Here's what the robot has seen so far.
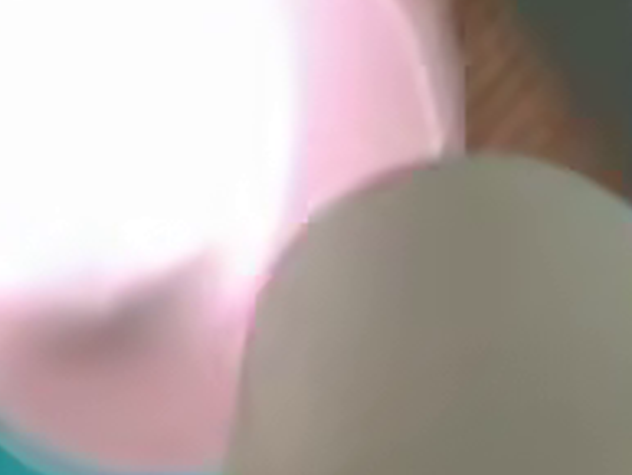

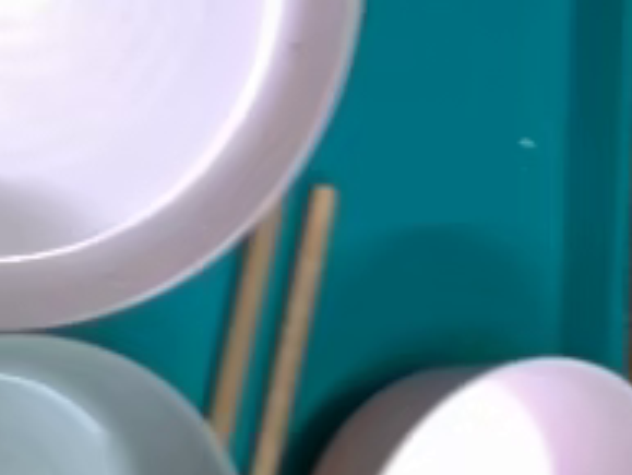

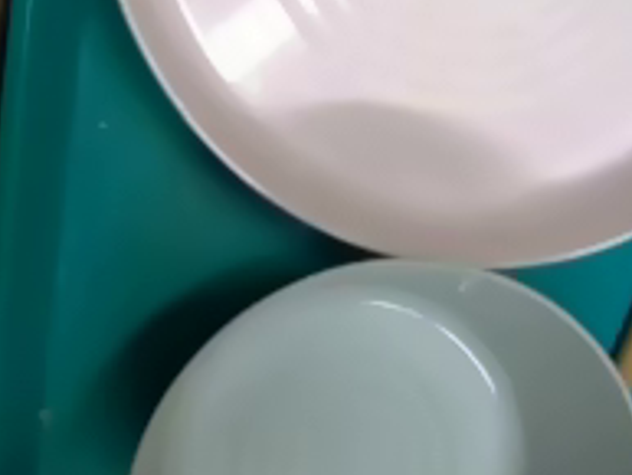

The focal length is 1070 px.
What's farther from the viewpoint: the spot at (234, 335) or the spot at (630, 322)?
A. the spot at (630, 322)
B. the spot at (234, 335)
A. the spot at (630, 322)
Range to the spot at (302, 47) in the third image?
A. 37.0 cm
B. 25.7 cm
B. 25.7 cm
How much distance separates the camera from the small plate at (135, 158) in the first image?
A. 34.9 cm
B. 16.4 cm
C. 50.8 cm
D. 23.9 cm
D. 23.9 cm
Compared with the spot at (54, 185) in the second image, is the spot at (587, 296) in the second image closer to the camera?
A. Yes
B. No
B. No
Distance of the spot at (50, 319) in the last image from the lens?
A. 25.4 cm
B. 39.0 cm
A. 25.4 cm
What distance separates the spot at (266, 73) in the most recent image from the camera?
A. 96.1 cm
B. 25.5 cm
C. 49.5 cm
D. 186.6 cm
B. 25.5 cm
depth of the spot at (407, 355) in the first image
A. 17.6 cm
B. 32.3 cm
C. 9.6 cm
C. 9.6 cm
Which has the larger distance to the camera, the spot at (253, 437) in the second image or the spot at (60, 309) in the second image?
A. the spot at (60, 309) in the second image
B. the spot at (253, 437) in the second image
B. the spot at (253, 437) in the second image
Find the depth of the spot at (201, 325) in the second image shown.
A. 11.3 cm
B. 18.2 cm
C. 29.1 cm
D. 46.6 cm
C. 29.1 cm
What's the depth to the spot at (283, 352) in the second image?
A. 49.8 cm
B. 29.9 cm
B. 29.9 cm
